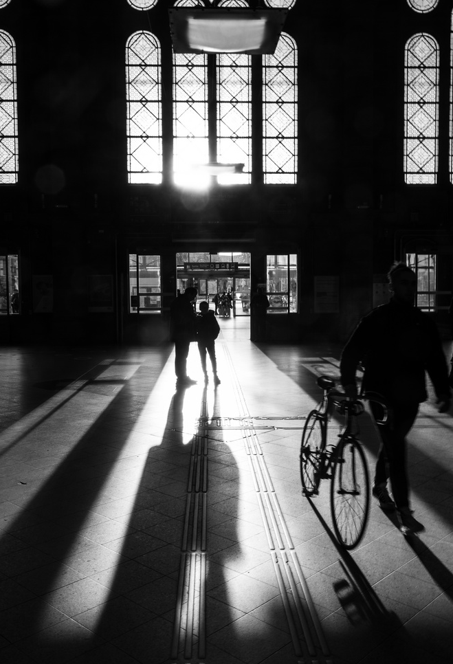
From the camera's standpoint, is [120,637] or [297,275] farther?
[297,275]

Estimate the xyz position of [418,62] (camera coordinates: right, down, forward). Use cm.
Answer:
(622, -872, 2186)

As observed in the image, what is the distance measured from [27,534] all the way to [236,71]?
64.8ft

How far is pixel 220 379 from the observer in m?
12.8

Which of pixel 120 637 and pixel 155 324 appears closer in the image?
pixel 120 637

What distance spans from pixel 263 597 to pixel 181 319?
28.7 feet

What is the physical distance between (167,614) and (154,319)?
18.2 metres

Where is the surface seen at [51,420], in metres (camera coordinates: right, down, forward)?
(-2.37, 1.19, 9.00)

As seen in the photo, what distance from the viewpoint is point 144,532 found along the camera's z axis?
16.0 feet

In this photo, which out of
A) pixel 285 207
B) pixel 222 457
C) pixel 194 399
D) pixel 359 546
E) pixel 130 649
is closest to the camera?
pixel 130 649

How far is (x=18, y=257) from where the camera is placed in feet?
70.6

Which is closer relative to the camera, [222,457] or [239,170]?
[222,457]

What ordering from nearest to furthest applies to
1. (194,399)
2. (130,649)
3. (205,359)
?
(130,649)
(194,399)
(205,359)

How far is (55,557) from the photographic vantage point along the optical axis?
4409 mm

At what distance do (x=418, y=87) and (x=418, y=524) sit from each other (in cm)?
2008

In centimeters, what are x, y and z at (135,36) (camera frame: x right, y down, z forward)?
(-293, -949, 2158)

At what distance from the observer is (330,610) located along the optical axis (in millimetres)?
3670

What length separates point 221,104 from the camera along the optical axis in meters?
21.9

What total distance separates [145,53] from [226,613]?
2094 cm

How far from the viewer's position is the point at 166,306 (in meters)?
21.6

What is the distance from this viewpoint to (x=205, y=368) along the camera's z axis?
41.8 ft

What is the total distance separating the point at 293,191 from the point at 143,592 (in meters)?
19.0

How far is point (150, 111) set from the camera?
2169 cm
